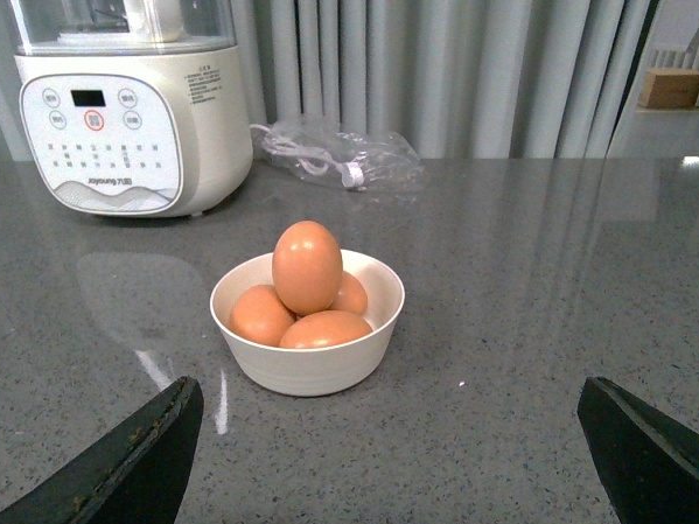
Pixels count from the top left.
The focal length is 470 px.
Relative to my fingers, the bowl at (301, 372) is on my left.
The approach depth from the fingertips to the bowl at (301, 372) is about 12 centimetres.
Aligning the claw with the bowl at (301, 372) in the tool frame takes 3 centimetres to the left and 10 centimetres down.
